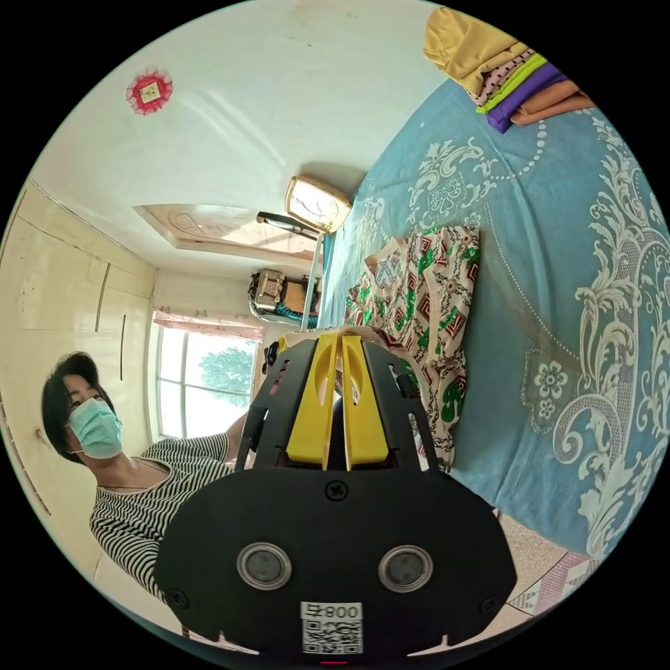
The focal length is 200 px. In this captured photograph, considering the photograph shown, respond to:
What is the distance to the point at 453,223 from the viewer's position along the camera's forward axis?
0.909 ft

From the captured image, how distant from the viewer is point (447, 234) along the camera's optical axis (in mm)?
286

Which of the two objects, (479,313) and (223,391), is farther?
(223,391)

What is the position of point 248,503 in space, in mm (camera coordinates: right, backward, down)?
(-23, -39, 44)

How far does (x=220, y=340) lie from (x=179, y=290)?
3.805 feet

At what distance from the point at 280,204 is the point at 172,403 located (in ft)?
12.977

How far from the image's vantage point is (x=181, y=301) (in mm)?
2651

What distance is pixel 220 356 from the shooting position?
3.068 m

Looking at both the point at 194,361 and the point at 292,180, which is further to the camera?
the point at 194,361

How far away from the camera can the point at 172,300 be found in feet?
8.515

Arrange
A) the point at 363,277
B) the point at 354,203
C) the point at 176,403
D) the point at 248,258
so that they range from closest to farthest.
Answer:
the point at 363,277
the point at 354,203
the point at 248,258
the point at 176,403

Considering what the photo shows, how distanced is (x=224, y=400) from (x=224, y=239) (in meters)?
2.739

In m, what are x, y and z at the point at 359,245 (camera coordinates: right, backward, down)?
(0.100, -0.725, -0.375)

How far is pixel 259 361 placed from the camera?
10.212ft

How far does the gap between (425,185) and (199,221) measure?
1933 mm

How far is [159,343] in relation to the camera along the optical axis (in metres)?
2.724

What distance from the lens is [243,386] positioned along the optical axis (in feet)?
10.606

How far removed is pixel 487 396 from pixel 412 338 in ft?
0.612

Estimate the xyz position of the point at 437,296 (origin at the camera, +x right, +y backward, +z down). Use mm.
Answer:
(174, -301, -73)

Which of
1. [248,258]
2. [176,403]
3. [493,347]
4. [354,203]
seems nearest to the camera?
[493,347]

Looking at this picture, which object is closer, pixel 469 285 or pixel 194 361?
pixel 469 285

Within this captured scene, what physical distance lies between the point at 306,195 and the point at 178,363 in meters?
3.589

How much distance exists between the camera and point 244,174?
2.528ft
